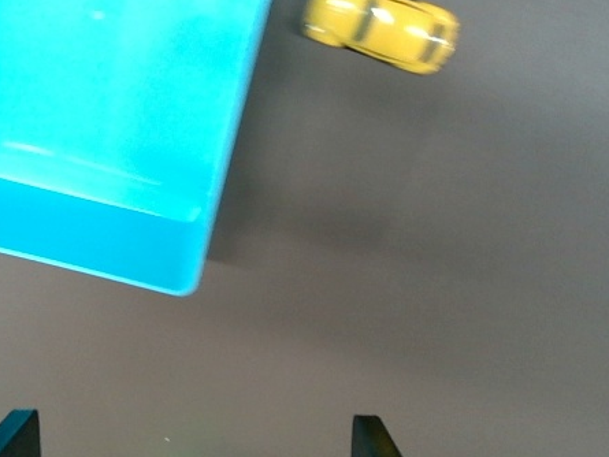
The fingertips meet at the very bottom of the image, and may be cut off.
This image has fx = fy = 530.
**Question:** What distance lies between the car and the tips of the gripper? Give it in m. Roughly is fine. Return JSON.
**Answer:** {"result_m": 0.31}

**Question:** In the wrist camera's image, what's the vertical gap between the bin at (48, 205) and the gripper's pointing direction? Give it in m. Roughly is fine. Return JSON. Count up as positive.
**Answer:** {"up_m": 0.07}

**Question:** Robot self-check: advance 0.44 metres in gripper direction; still short of the bin? Return JSON.
**Answer:** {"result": false}

**Question:** Relative to the gripper, how far over to the left or right is the bin? Give it in m. Roughly is fine. Return JSON. Positive means right.
**Answer:** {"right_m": -0.14}

